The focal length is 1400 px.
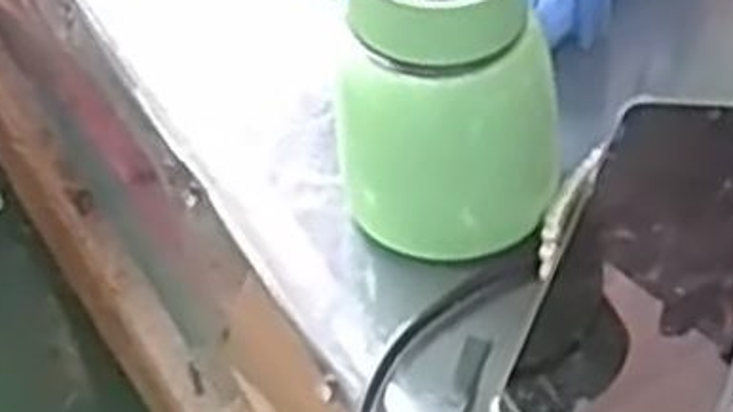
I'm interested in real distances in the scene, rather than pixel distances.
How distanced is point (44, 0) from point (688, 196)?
1.160 ft

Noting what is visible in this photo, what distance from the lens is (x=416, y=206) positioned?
526 millimetres

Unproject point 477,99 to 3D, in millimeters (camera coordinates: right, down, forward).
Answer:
(40, -39, 506)

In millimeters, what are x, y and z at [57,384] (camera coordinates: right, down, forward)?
(-350, 204, 1631)

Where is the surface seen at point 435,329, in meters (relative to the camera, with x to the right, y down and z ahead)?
(0.025, 0.044, 0.498)

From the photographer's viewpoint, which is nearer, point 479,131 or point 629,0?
point 479,131

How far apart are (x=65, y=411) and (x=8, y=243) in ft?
1.119

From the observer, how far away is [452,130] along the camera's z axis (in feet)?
1.682

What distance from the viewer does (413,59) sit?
48.1 centimetres

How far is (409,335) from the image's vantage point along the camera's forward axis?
1.623 feet

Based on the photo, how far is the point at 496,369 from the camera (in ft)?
1.578

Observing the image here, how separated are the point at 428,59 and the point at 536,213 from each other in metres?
0.080

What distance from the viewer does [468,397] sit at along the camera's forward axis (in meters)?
0.474

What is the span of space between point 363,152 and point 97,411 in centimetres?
116.9

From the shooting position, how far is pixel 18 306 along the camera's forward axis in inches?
69.06

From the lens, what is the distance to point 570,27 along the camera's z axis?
0.599 metres

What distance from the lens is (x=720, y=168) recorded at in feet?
1.649

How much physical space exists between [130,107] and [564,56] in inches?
7.87

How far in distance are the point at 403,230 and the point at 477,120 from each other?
0.172 ft

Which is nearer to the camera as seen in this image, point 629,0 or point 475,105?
point 475,105
